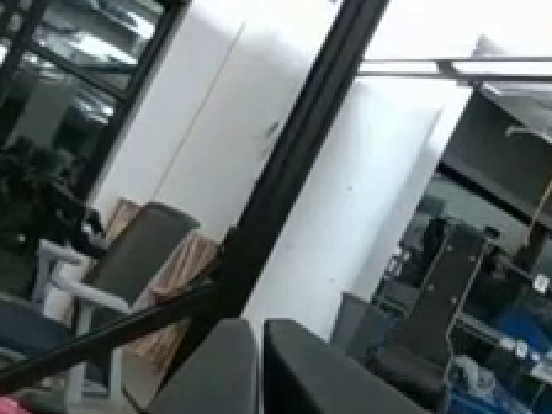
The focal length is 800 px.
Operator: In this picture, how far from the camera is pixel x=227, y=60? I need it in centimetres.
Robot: That's 439.0 cm.
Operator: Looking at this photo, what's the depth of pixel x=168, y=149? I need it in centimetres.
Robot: 428.2 cm, roughly.
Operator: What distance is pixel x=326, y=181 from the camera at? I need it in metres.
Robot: 4.339 m or so.
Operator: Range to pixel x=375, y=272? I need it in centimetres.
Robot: Looks like 436.9 cm.
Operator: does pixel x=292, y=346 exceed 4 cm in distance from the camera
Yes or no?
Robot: Yes.
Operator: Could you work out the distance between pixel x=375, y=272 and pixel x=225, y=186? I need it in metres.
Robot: roughly 0.932 m
